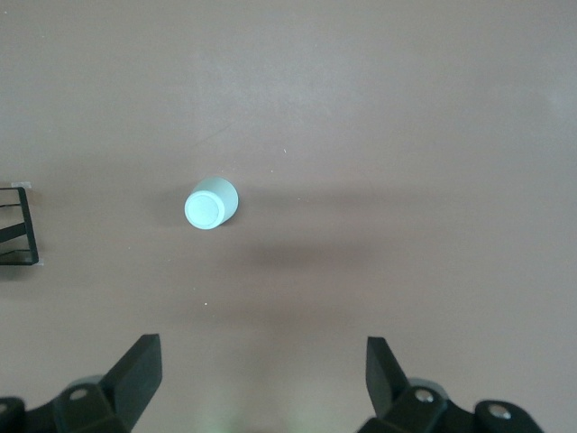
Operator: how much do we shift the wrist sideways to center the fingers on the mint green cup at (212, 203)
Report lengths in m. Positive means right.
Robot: -0.094
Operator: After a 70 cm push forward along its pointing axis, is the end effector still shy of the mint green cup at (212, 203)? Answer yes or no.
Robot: No
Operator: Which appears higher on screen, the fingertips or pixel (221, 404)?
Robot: The fingertips
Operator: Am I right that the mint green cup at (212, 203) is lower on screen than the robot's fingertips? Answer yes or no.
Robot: No
